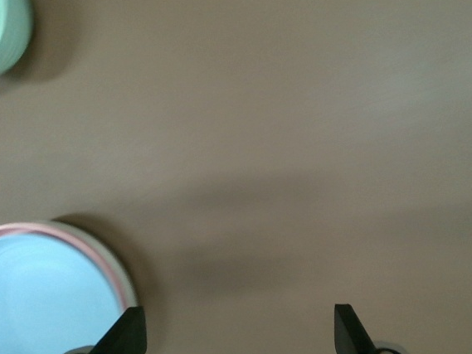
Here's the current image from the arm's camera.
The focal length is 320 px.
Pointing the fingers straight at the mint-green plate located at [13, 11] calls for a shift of 21.4 cm to the left and 21.1 cm up.
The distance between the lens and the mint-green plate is 29.1 cm.
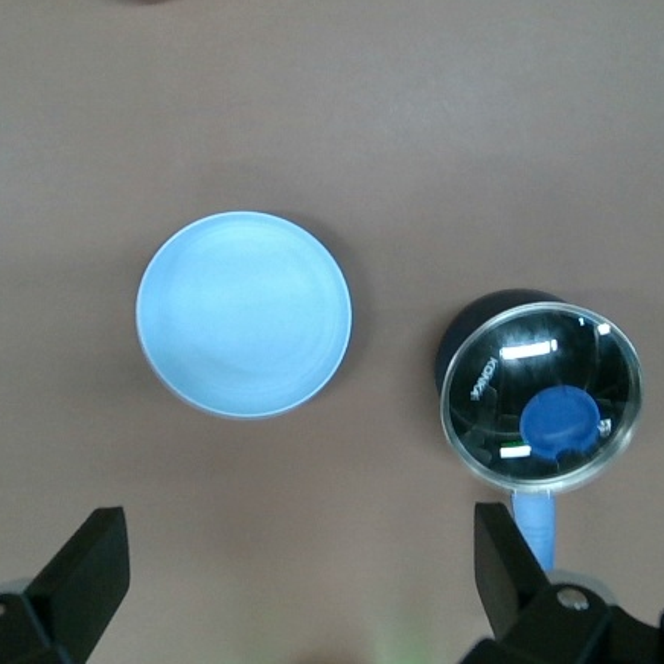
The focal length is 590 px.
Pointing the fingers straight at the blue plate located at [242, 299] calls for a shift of 7.9 cm to the left and 1.4 cm up.
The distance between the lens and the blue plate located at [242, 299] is 56.8 cm.
